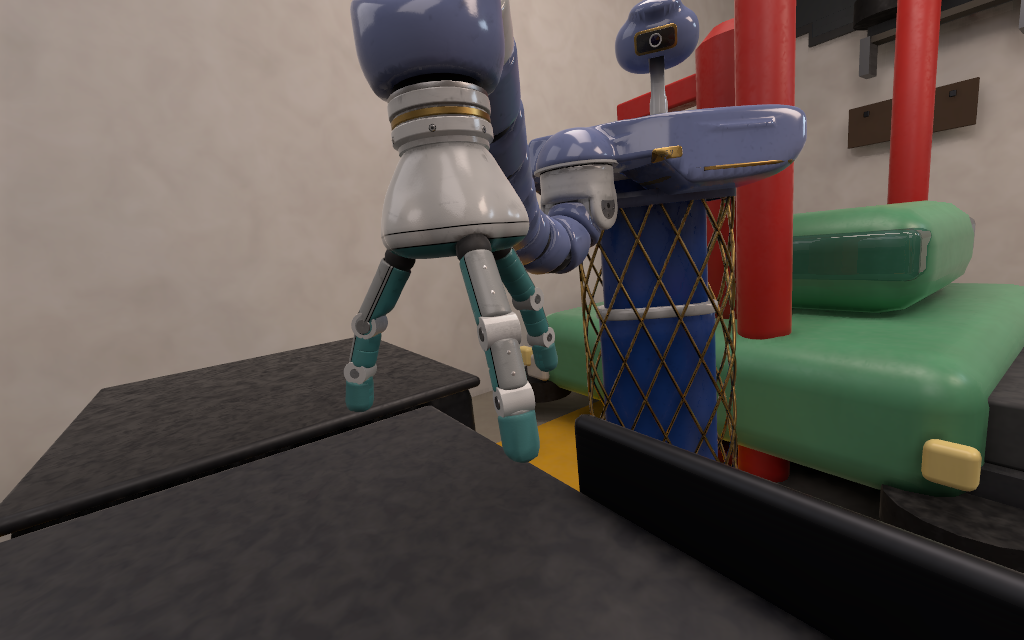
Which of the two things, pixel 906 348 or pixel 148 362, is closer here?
pixel 906 348

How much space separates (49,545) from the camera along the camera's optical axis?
30.55 inches

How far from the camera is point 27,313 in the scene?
243.2 cm

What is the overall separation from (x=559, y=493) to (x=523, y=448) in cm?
63.1

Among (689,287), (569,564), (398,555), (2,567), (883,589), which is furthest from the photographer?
(689,287)

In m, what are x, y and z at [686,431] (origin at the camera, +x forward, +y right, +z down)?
(1.238, 0.498, 0.318)

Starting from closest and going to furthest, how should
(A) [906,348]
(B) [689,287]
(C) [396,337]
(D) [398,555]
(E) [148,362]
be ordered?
1. (D) [398,555]
2. (B) [689,287]
3. (A) [906,348]
4. (E) [148,362]
5. (C) [396,337]

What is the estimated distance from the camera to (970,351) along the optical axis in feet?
5.62

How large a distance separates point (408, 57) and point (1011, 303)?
3.48m

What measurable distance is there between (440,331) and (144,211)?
7.173 ft

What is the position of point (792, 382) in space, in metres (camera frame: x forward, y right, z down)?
(1.909, 1.234, 0.275)

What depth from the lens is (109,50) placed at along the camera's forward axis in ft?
8.30

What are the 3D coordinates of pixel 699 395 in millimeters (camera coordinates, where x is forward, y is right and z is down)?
(1217, 526, 212)

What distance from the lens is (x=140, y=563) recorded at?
701 millimetres

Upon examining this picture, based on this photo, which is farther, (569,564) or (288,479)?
(288,479)

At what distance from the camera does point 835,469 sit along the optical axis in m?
1.85

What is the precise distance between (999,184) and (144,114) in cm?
819.3

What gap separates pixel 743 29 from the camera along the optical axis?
1925 millimetres

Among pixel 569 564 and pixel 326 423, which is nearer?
pixel 569 564

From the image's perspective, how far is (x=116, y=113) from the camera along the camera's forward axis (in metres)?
2.57

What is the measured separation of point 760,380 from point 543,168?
5.398ft

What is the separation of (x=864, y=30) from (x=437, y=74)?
8.05m

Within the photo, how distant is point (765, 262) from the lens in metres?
2.04
